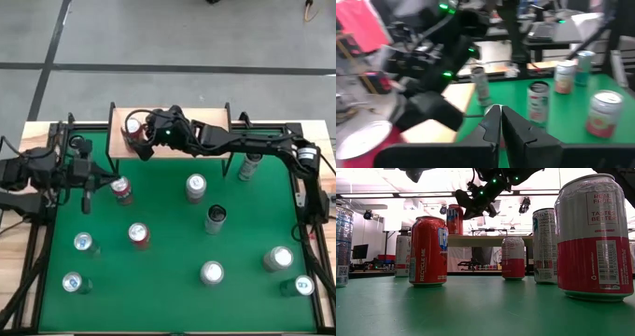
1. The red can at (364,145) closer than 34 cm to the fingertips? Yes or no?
yes
